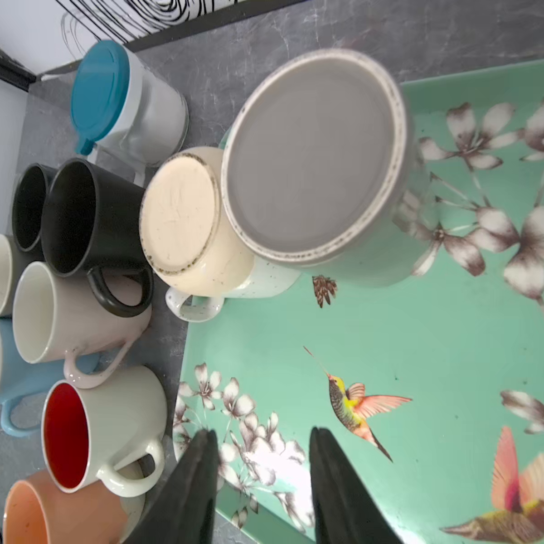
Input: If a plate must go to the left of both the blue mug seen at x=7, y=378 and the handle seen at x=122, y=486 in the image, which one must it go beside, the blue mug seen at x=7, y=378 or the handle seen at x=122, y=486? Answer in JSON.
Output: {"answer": "the blue mug"}
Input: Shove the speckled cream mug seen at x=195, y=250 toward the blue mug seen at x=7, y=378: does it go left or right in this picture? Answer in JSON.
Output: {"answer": "left"}
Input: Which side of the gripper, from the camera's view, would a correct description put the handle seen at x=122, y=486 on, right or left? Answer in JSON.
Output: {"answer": "left"}
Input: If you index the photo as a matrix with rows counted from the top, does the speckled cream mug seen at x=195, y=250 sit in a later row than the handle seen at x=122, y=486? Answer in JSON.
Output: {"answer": "no"}
